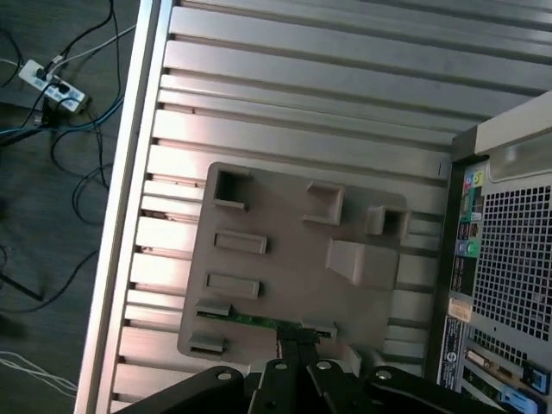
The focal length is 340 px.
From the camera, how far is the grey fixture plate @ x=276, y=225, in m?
0.364 m
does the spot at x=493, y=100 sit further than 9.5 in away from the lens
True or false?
true
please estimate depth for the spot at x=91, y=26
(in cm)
119.6 cm
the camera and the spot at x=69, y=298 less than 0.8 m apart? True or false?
false
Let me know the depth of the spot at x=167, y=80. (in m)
0.376 m
